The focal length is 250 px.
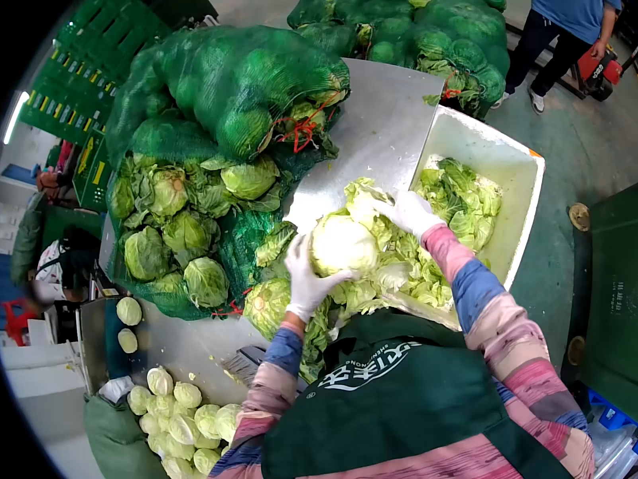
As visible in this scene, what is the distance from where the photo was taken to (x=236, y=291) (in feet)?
2.112

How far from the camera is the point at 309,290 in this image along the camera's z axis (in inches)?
17.47

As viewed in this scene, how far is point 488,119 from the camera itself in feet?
4.043

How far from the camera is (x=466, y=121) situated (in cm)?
63.4

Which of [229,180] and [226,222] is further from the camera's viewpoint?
[226,222]

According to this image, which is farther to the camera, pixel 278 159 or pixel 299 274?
pixel 278 159

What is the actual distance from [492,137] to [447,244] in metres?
0.576

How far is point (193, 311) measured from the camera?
24.45 inches

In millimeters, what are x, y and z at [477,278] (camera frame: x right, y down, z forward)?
(225, 56, 294)

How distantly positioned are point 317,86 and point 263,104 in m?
0.137

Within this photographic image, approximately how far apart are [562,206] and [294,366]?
5.714ft

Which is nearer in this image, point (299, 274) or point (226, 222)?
point (299, 274)

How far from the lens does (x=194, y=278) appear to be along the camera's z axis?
576 millimetres

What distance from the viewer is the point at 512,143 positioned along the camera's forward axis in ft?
1.866

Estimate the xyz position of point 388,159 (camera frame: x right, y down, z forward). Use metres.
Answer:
(0.176, -0.208, 0.592)

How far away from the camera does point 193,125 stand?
0.598 meters

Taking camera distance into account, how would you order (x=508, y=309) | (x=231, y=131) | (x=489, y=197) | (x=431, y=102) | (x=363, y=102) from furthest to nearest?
(x=489, y=197) → (x=363, y=102) → (x=431, y=102) → (x=231, y=131) → (x=508, y=309)

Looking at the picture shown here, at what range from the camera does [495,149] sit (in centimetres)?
65.5

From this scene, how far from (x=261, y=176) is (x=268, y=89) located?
0.712 feet

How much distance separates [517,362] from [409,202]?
32.1 cm

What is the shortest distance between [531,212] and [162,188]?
1056 mm

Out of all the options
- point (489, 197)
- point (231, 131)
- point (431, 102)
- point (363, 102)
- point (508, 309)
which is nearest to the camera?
point (508, 309)

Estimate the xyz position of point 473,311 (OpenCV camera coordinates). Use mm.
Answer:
(222, 105, 293)
